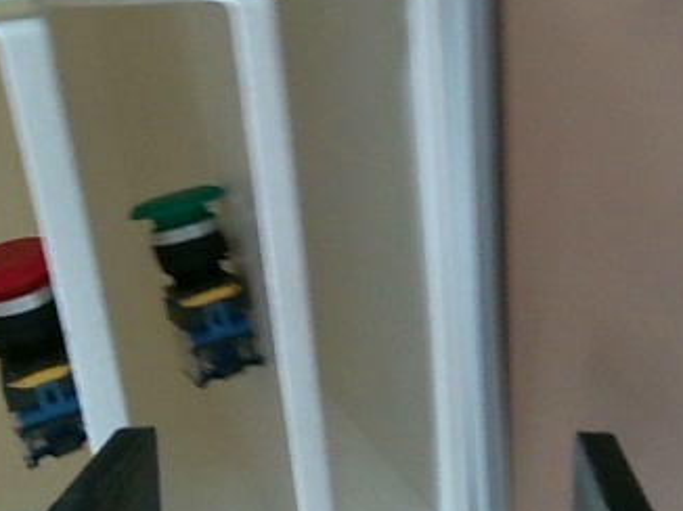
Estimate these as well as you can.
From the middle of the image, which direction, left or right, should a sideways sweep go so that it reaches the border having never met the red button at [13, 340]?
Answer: right
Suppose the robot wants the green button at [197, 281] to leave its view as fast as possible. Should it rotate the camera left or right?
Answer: right
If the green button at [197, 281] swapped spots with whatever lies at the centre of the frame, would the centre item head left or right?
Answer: left
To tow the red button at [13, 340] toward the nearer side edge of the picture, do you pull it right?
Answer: no
